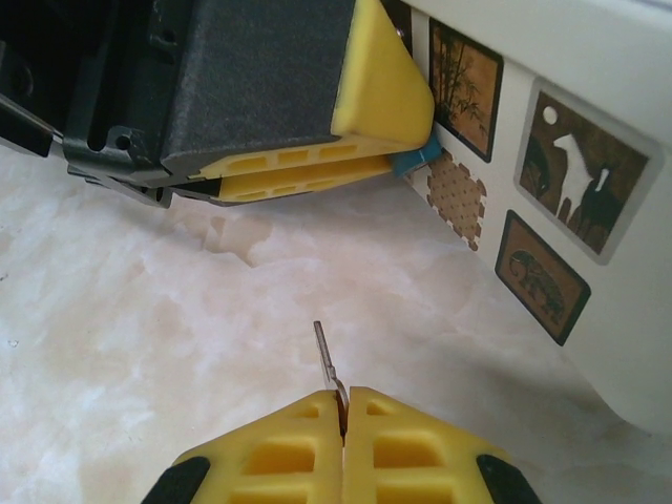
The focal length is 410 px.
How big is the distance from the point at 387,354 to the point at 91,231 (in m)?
0.196

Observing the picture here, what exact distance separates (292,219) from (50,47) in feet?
0.413

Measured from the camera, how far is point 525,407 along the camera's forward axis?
0.126 m

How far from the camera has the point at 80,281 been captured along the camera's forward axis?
22.0 centimetres

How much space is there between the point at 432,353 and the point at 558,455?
4.7 cm

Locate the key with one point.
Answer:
(328, 362)

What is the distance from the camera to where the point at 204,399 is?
0.160 m

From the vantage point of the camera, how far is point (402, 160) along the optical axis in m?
0.129

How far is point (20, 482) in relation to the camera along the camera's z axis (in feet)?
0.531

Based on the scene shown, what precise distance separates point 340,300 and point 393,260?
2.7 cm

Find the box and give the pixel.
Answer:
[588, 63]

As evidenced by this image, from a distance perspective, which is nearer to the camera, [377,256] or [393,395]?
[393,395]

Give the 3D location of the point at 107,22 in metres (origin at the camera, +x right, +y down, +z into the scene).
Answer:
(-0.047, -0.048, 0.084)

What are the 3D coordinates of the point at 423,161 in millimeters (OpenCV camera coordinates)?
(26, -29, 124)

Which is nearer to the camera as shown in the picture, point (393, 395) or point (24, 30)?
point (24, 30)

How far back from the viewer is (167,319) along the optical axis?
18.8 centimetres

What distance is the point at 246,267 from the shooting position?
0.630ft

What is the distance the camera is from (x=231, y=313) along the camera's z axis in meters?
0.179

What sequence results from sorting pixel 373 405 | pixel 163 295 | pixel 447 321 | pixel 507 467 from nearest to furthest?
pixel 507 467, pixel 373 405, pixel 447 321, pixel 163 295
